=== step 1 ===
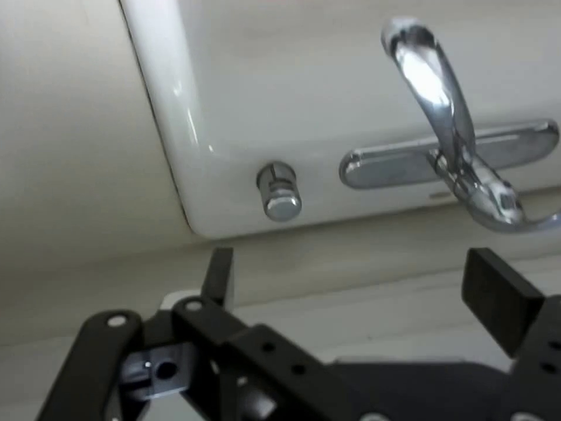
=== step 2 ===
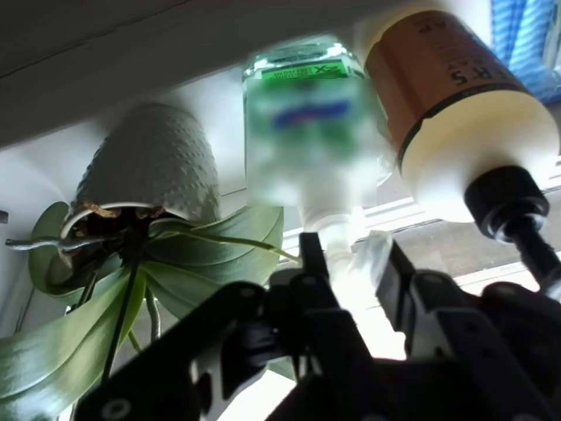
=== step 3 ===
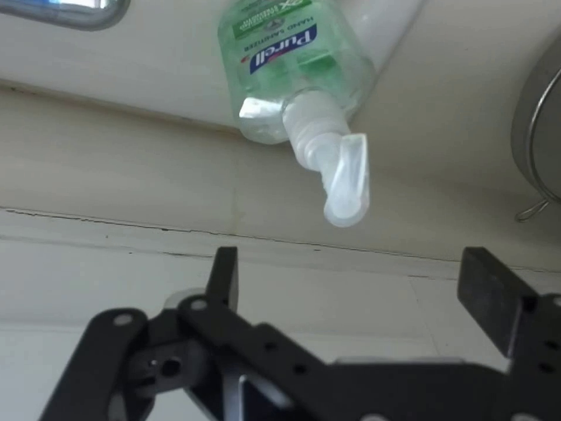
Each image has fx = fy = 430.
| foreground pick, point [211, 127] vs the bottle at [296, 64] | bottle at [296, 64] |
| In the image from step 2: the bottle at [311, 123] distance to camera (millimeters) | 203 |
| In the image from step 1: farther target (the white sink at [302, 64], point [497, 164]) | point [497, 164] |
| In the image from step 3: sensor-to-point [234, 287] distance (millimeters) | 142 |
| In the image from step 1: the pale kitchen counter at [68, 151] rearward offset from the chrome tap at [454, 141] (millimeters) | 76 |
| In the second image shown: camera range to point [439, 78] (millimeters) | 194 |
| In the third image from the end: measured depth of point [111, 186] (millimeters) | 463 |
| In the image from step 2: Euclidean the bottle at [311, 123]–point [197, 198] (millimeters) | 71 |
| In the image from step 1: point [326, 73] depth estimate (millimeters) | 419 |
